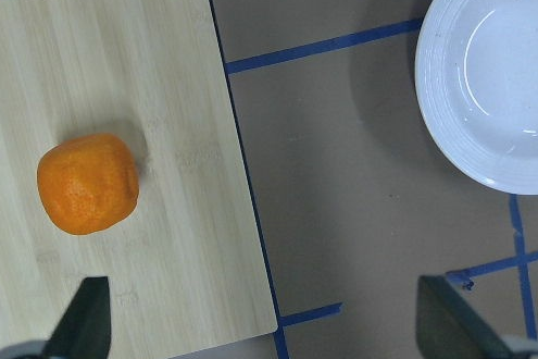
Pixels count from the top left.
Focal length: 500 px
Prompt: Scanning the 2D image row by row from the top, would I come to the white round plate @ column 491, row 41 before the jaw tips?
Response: Yes

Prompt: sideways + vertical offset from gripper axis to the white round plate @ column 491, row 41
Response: 22.2 cm to the right, 8.3 cm up

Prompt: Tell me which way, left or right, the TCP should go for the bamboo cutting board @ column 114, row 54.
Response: Left

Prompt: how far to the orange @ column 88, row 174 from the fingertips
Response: Around 22.3 cm

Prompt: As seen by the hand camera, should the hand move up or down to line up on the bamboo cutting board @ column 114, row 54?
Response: Up

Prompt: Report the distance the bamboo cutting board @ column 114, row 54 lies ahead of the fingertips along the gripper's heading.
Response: Around 26.4 cm

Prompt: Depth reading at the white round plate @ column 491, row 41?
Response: Around 43.9 cm

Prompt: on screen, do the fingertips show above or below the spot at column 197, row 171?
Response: Below

